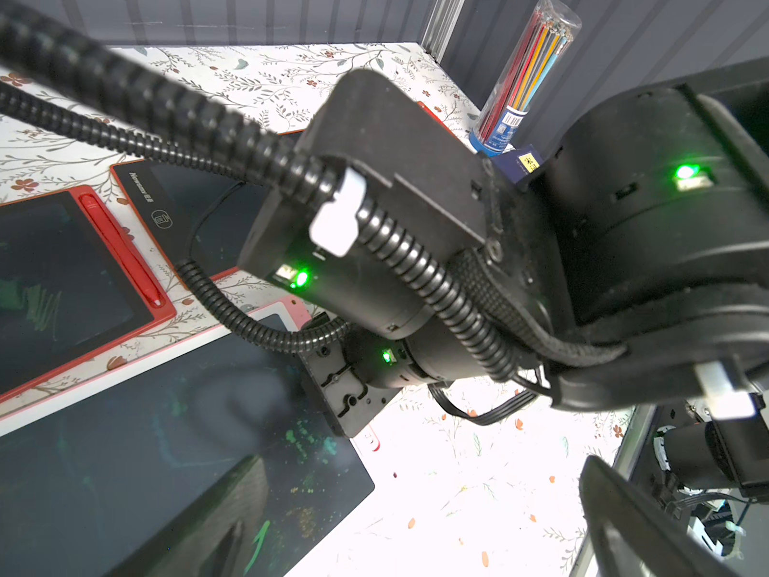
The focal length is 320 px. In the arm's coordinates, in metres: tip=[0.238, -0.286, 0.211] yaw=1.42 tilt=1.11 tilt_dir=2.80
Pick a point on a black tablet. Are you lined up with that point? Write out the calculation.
Black tablet: at (143, 190)
Where the gripper would land, going straight down: (327, 504)
Offset right in the picture ≈ -0.204 m
Offset up in the picture ≈ 0.224 m
Picture right, in the arm's axes = (cos(yaw), sin(yaw)) = (cos(1.42), sin(1.42)) = (0.150, 0.989)
Picture up, in the arm's axes = (-sin(yaw), cos(yaw)) = (-0.989, 0.150)
Move = offset right × picture right + offset up × picture up = -0.204 × (0.150, 0.989) + 0.224 × (-0.989, 0.150) = (-0.252, -0.168) m
New position = tip + move = (0.238, -0.286) + (-0.252, -0.168) = (-0.014, -0.454) m
Length of the move = √((-0.252)² + (-0.168)²) = 0.303 m
Lined up (within 0.02 m)? 0.303 ≥ 0.02, so no
